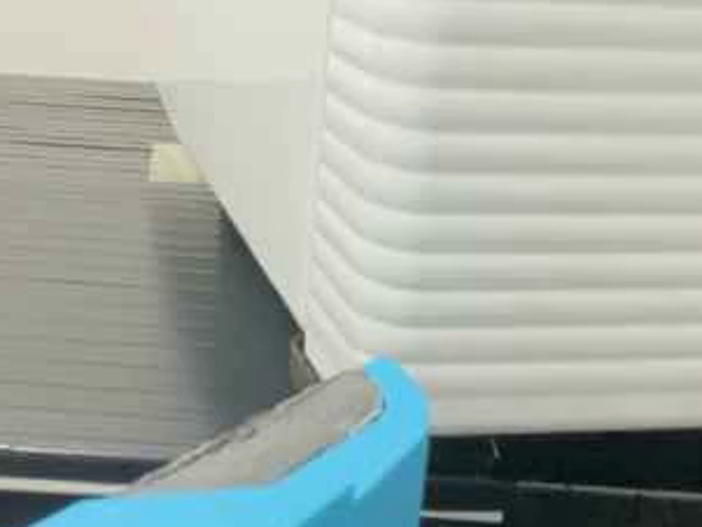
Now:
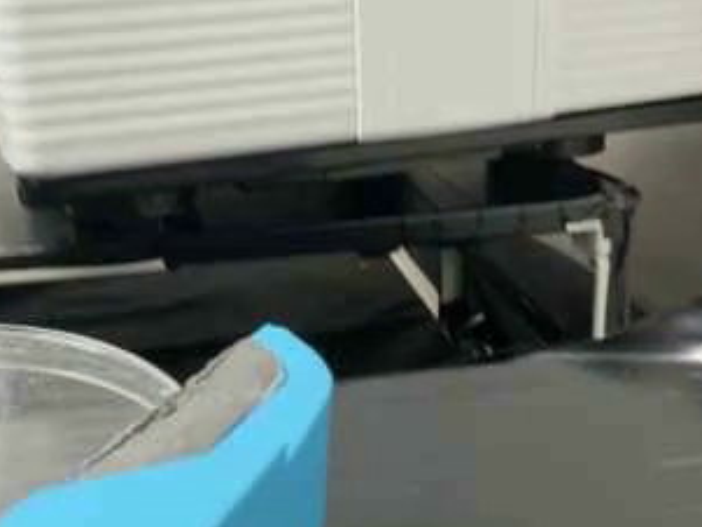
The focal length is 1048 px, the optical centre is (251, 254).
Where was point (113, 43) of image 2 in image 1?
[566, 233]
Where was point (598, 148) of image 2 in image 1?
out of view
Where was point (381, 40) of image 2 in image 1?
out of view
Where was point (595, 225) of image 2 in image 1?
out of view
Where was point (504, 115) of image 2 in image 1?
out of view
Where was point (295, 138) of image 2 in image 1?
out of view
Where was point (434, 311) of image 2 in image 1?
out of view
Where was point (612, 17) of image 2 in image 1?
out of view
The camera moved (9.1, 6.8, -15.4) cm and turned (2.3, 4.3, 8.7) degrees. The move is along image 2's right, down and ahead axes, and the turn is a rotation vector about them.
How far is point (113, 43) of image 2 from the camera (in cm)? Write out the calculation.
Same point in image 1: (566, 233)
Lens distortion: small
Corrected for the turn = (566, 233) rotated by (-2.3, -4.3, -8.7) degrees = (479, 234)
Disparity in x = 479 - 113 = 366 px
Pixels from centre = 479 - 251 = 228 px
Depth = (focal length * move right - pixels from centre * move ahead) / disparity = (1048 * 9.1 - 228 * (-15.4)) / 366 = (9536.8 - (-3511.2)) / 366 = 13048 / 366 = 35.7 cm
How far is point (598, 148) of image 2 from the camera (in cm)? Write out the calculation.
Same point in image 1: out of view, so can't triangulate
Estimated depth ≈ 51.1 cm
